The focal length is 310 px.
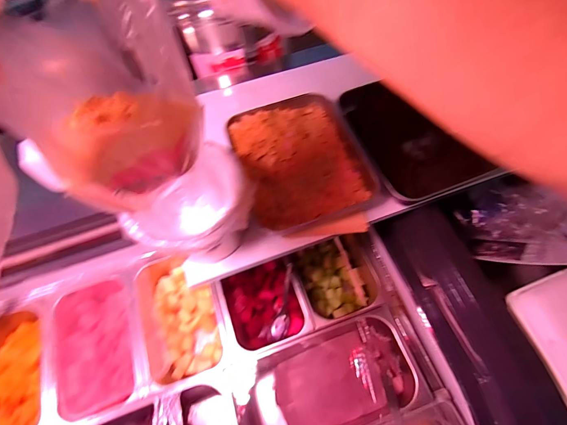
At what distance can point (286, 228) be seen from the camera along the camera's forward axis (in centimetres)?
46.9

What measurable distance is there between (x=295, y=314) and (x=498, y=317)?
371 mm

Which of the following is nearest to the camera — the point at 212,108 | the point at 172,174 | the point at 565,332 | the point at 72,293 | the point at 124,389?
the point at 172,174

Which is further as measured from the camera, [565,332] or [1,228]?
[565,332]

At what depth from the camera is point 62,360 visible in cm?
59.7

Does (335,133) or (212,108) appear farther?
(212,108)

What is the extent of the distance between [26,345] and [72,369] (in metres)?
0.153

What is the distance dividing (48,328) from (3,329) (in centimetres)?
14.3

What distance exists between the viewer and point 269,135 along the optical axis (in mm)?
534

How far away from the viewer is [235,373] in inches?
21.61

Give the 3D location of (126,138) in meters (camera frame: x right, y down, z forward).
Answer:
(-0.102, -0.048, 0.214)

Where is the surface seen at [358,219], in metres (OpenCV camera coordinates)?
(0.117, 0.011, 0.474)

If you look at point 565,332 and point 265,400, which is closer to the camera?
point 565,332

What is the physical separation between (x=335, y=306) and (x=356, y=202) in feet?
0.974

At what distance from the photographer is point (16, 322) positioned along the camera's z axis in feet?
2.297

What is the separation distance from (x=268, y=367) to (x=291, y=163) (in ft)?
1.340

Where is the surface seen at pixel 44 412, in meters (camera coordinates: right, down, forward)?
(-0.414, 0.351, 0.550)

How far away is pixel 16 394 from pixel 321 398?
22.95 inches

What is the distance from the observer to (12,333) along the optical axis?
67.5 cm

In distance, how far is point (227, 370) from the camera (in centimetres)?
54.9

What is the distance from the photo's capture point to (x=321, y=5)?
138 millimetres

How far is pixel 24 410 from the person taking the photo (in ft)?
1.975

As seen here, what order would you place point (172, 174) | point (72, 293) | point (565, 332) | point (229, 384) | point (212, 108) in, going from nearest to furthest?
point (172, 174)
point (565, 332)
point (229, 384)
point (72, 293)
point (212, 108)
